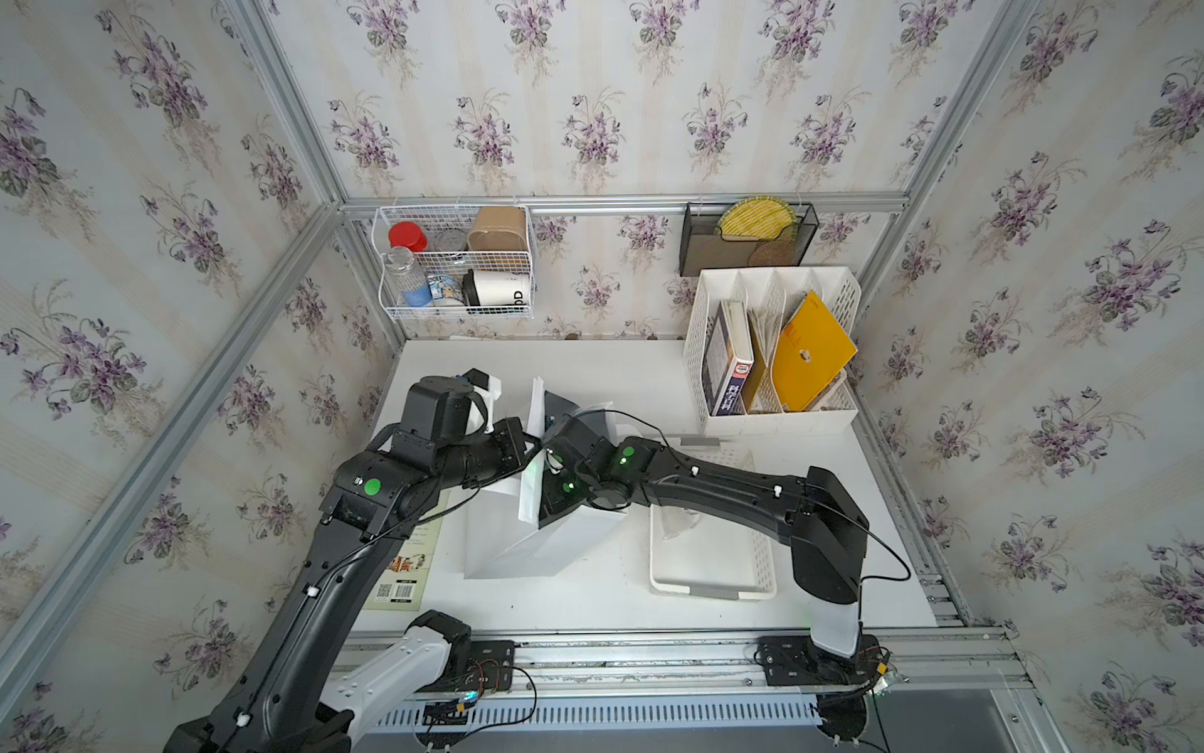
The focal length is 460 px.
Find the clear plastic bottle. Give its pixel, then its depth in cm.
(407, 284), 92.8 cm
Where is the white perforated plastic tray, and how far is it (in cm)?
(700, 556), 85.7 cm
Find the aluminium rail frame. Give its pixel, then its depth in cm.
(864, 667), 73.6 cm
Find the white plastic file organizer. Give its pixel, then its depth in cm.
(769, 351), 88.7 cm
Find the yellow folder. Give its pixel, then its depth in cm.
(814, 348), 97.4 cm
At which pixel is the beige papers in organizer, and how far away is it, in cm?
(765, 321), 94.3 cm
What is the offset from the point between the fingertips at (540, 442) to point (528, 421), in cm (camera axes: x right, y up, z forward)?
-1.9, 3.1, 0.3
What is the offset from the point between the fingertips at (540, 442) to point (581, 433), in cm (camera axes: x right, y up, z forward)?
6.1, 1.9, -4.3
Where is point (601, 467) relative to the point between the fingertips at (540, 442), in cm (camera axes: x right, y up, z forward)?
8.8, -2.8, -4.2
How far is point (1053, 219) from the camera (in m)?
0.716
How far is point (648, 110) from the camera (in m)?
0.855
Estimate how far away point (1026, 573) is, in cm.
75.6
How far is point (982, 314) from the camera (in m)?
0.842
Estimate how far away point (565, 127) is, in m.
0.877
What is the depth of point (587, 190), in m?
0.978
